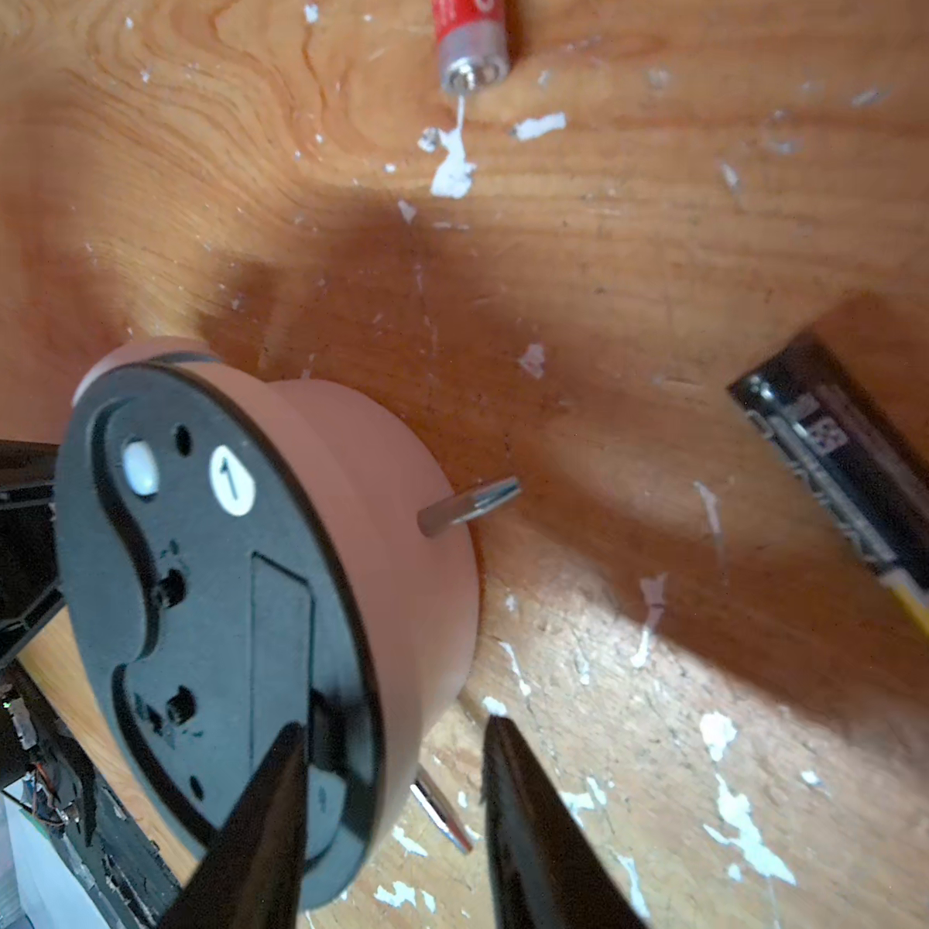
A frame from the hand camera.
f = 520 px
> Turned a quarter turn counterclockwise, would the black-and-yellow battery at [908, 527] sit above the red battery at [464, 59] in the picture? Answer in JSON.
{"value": "yes"}
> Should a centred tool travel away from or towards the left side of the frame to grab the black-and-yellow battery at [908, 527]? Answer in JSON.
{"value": "away from"}
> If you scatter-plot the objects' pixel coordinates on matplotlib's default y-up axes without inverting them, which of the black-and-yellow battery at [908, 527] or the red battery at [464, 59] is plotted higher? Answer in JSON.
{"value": "the black-and-yellow battery"}
